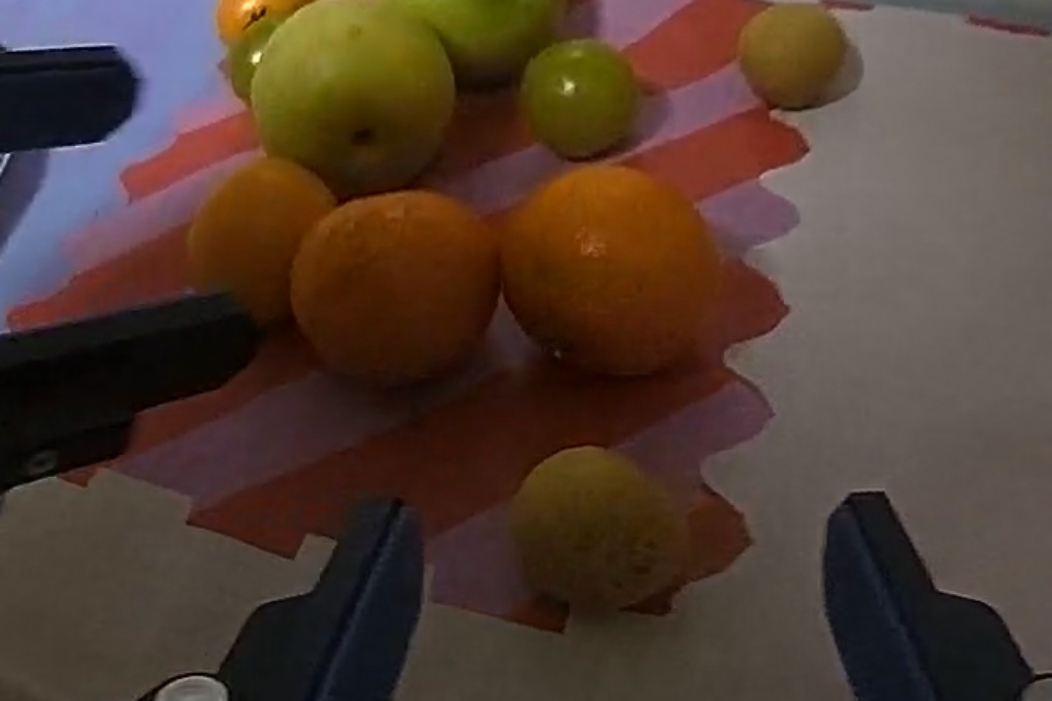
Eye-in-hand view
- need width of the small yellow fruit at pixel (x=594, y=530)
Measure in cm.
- The breadth of the small yellow fruit at pixel (x=594, y=530) is about 2.6 cm.
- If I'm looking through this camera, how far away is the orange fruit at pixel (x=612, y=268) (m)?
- From where the picture was taken, the orange fruit at pixel (x=612, y=268) is about 0.169 m away.
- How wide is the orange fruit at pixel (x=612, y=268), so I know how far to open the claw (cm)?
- The orange fruit at pixel (x=612, y=268) is roughly 3.9 cm across.
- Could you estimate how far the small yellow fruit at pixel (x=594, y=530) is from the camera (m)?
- The camera is separated from the small yellow fruit at pixel (x=594, y=530) by 0.146 m.
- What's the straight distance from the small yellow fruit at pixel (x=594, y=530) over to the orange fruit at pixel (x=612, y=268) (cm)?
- Taking depth into account, the small yellow fruit at pixel (x=594, y=530) and the orange fruit at pixel (x=612, y=268) are 4.7 cm apart.
